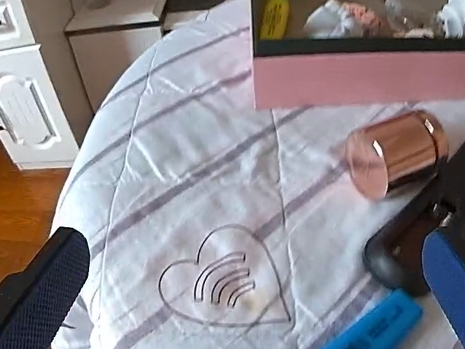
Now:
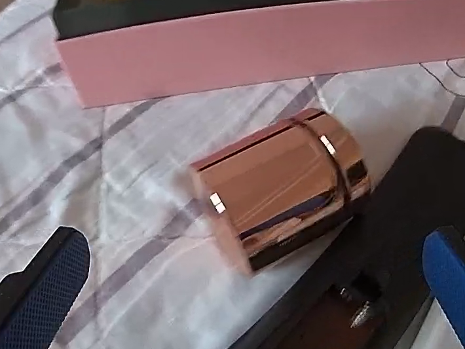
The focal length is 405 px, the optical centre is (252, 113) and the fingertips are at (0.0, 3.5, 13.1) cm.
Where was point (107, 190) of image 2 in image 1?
[282, 155]
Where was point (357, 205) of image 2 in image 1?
[439, 167]
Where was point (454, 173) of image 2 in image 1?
out of view
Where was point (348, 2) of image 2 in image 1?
[432, 54]
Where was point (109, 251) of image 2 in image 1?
[288, 188]
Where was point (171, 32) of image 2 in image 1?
[327, 63]
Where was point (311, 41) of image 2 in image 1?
[406, 78]
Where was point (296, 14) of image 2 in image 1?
[399, 59]
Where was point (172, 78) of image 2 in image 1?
[318, 94]
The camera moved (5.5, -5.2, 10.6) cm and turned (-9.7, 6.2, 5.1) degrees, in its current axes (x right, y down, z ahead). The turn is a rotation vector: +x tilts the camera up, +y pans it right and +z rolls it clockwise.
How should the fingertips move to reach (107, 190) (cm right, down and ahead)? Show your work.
Same point in image 1: (282, 155)
Lens distortion: too large to triangulate
Depth ≈ 16.5 cm
Right of the camera ≈ -6.3 cm
Down from the camera ≈ 3.3 cm
Offset = (right, down, depth) − fingertips = (-6.3, 3.3, 16.5) − (0.0, 3.5, 13.1) = (-6.3, -0.2, 3.4) cm
Would closing now pinch that exact spot? no
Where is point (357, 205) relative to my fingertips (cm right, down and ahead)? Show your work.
Same point in image 1: (439, 167)
Lens distortion: large, but it mostly cancels out here
With the camera's turn undone = (439, 167) rotated by (9.7, -6.2, -5.1) degrees = (388, 83)
Parallax in y = 83 − 205 = -122 px
Pixels from centre = 83 − 113 = -30 px
Depth = (focal length × move down − pixels from centre × move ahead) ÷ parallax = (405 × (-5.2) − (-30) × 10.6) ÷ (-122) = (-2106 − (-318)) ÷ (-122) = -1788 ÷ (-122) = 14.7 cm
Right of the camera ≈ 4.0 cm
Down from the camera ≈ 3.5 cm
Offset = (right, down, depth) − fingertips = (4.0, 3.5, 14.7) − (0.0, 3.5, 13.1) = (4.0, 0.0, 1.6) cm
Would closing now pinch that exact spot? no
